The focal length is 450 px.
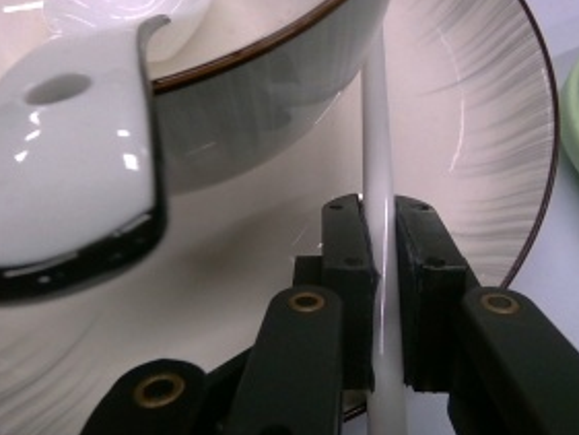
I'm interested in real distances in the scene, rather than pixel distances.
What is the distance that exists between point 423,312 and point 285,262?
0.195 feet

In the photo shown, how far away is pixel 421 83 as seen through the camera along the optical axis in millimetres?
139

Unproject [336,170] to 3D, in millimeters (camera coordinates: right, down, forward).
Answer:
(15, -15, 139)

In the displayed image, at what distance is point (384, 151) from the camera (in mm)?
99

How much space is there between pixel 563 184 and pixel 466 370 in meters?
0.09

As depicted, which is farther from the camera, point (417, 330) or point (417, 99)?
point (417, 99)

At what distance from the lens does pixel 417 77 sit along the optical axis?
0.14m

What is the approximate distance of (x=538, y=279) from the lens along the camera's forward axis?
12.3cm

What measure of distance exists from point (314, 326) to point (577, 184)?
0.11m

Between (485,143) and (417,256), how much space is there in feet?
0.21

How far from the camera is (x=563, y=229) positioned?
0.13 meters

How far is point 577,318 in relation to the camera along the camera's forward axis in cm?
11.8

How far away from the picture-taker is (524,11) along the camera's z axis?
0.397 ft

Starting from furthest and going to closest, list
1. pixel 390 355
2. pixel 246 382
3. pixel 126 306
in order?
1. pixel 126 306
2. pixel 390 355
3. pixel 246 382

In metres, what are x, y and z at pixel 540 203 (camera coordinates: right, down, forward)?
(0.058, -0.003, 0.098)

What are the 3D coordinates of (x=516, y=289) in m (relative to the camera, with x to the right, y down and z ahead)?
(0.065, 0.021, 0.122)

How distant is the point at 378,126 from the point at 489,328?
0.05 metres

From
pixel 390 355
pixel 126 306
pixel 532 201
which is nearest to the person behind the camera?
pixel 390 355

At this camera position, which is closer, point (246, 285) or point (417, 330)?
point (417, 330)

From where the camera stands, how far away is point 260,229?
0.13m

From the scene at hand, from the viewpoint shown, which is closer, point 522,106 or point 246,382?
point 246,382

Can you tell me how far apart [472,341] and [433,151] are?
78 millimetres

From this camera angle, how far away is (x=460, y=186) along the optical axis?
0.12 m
